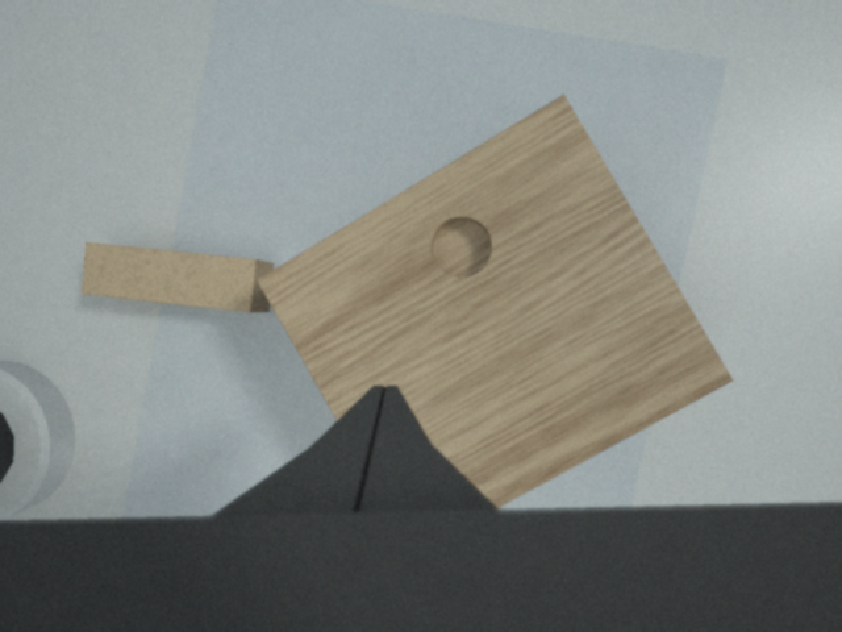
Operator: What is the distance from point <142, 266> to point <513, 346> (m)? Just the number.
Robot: 0.20
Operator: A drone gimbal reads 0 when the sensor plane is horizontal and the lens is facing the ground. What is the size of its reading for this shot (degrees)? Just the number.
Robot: 6
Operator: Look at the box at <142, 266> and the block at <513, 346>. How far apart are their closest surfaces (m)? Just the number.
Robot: 0.02
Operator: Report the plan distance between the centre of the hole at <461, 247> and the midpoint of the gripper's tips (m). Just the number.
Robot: 0.06
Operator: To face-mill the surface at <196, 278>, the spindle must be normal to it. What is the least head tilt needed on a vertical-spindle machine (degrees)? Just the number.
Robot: 0
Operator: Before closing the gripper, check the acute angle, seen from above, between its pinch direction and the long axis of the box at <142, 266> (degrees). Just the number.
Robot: 7
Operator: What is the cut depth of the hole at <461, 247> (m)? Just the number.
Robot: 0.01
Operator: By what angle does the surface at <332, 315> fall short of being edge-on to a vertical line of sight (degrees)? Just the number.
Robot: 90
